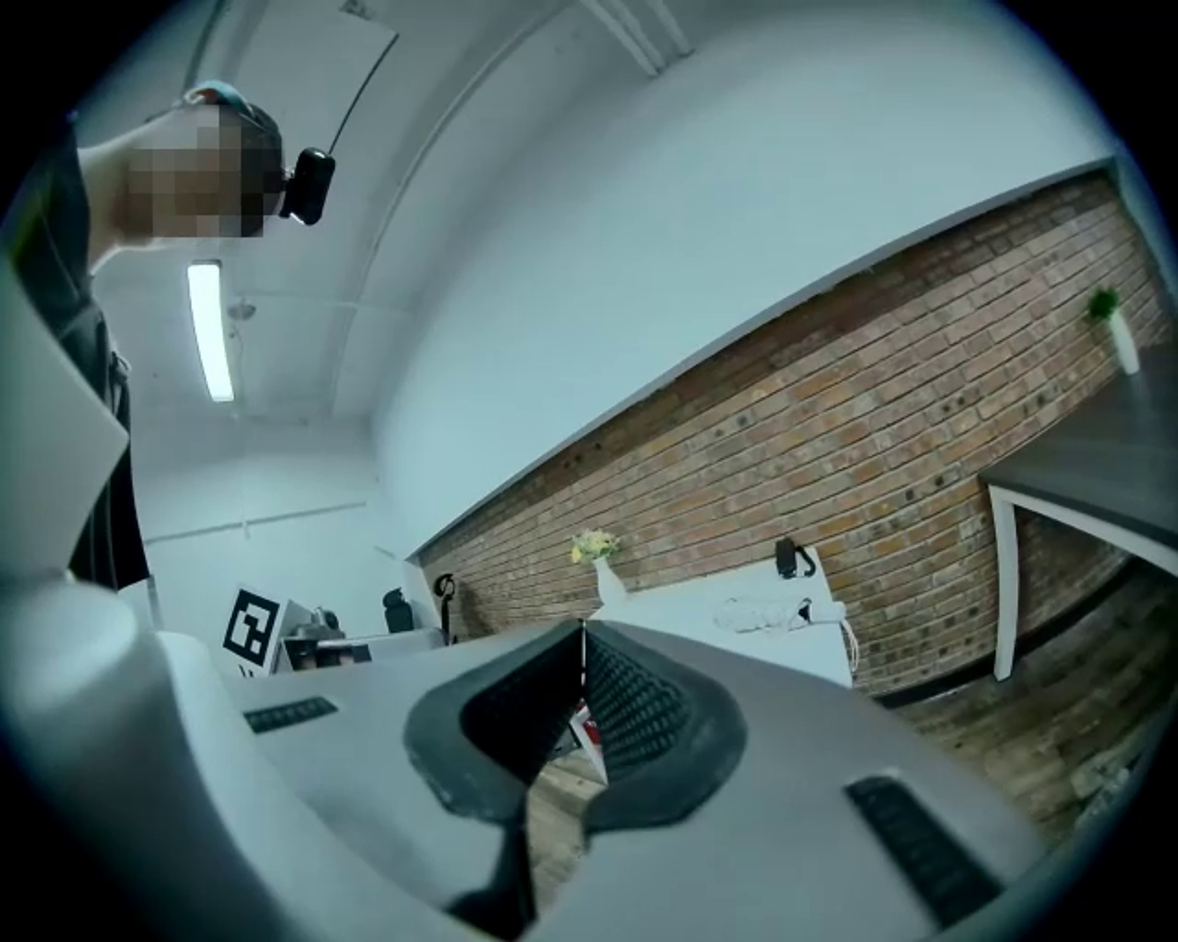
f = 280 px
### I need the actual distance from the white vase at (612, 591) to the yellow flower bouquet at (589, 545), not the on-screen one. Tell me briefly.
Straight line: 7.8 inches.

